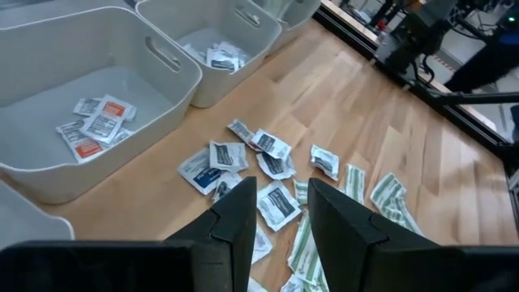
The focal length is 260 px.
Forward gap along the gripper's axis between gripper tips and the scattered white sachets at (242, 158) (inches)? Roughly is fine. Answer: 9 in.
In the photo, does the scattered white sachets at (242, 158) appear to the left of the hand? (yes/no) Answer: Yes.
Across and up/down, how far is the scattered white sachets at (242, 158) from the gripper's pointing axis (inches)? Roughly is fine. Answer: Left: 1 in / down: 3 in.
